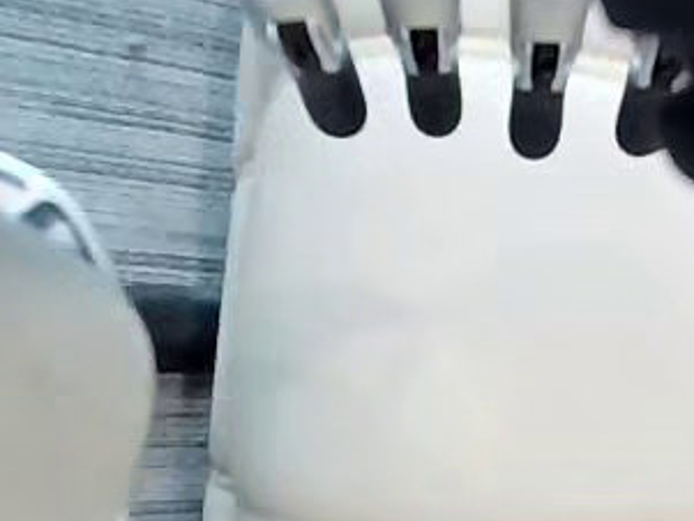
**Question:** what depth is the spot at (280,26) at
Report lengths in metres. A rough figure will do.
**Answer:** The camera is 0.13 metres from the spot at (280,26).

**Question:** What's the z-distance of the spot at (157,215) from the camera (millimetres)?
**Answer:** It's 595 millimetres away.

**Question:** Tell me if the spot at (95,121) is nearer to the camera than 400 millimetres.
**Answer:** no

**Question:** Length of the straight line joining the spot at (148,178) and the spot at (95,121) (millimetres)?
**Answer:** I'd say 55 millimetres.

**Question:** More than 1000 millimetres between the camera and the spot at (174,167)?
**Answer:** no

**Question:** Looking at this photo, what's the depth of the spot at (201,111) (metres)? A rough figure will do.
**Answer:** Approximately 0.62 metres.

